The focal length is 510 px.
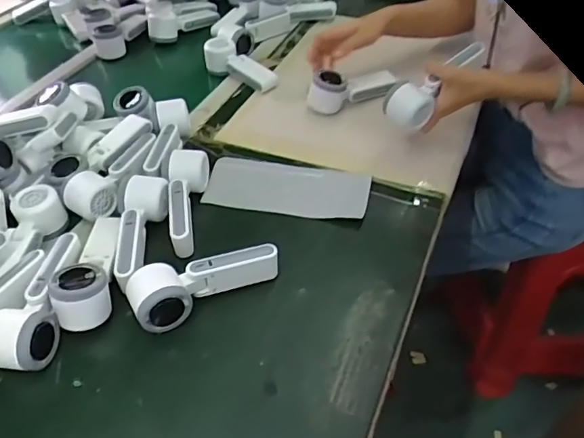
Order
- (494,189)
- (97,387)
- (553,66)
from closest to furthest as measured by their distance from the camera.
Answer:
(97,387) < (553,66) < (494,189)

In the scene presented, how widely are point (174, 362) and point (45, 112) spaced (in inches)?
15.73

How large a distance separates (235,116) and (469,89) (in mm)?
365

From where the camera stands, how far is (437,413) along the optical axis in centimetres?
124.7

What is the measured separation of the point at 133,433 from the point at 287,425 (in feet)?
0.469

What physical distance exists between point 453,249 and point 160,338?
633 mm

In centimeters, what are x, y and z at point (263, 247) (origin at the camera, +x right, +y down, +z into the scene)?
(-3.2, 3.2, 58.4)

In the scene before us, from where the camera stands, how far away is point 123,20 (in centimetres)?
107.2

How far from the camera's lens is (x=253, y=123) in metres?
0.816

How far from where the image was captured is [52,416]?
48.5 cm

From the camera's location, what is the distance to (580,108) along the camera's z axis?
30.41 inches

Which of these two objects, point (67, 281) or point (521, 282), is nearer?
point (67, 281)

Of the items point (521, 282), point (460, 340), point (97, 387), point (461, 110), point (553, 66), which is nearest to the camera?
point (97, 387)

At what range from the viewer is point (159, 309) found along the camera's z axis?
20.64 inches

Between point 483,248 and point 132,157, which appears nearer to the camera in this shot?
point 132,157

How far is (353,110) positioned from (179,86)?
456mm

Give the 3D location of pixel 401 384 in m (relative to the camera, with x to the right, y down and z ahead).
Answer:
(0.277, 0.419, 1.285)

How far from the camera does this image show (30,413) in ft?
1.606

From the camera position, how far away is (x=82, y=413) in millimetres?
486

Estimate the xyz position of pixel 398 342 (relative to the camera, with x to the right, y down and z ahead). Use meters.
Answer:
(0.110, 0.128, 0.525)

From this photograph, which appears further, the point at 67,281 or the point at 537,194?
the point at 537,194

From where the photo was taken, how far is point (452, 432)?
122.0 cm

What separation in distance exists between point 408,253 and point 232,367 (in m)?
0.248
